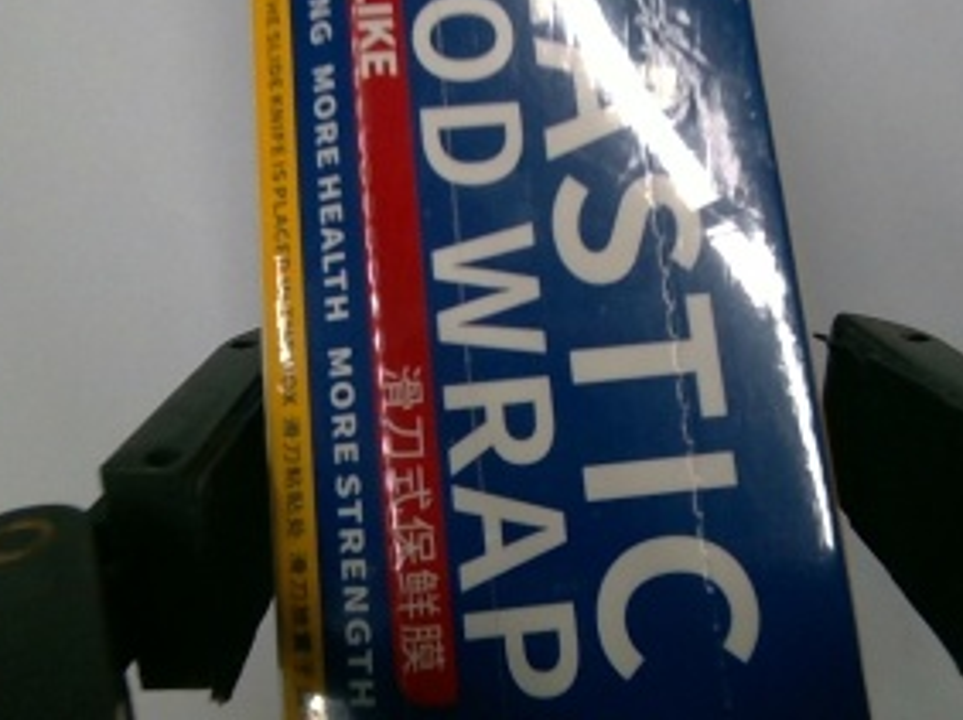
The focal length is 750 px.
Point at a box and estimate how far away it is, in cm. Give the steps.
Position in the image: (554, 537)
Edge pixels: (267, 318), (796, 300)
Apparent size = √((796 − 267)² + (318 − 300)²) = 529 px
Real size ≈ 4.6 cm
Depth = focal length × real size / apparent size = 750 × 4.6 / 529 = 6.5 cm
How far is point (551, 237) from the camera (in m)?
0.065
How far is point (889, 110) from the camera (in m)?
0.135
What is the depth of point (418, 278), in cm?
6.5
